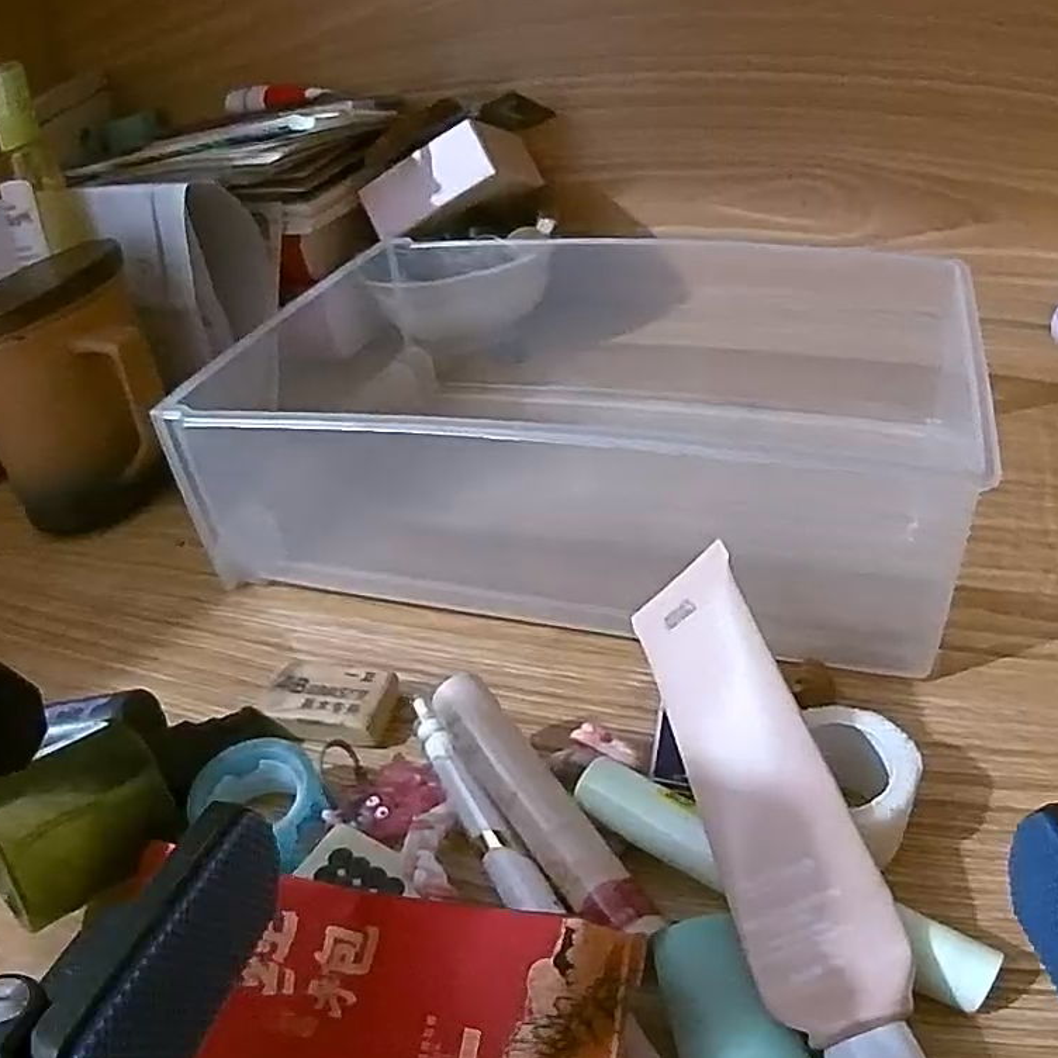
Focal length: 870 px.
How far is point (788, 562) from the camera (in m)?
0.231
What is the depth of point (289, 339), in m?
0.311
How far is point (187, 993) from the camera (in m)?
0.078
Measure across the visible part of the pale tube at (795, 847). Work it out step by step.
Physical size ≈ 3.0 cm
Opposite edges: (721, 876), (853, 825)
Size in pixels = √((853 − 721)² + (876 − 825)²) = 142 px
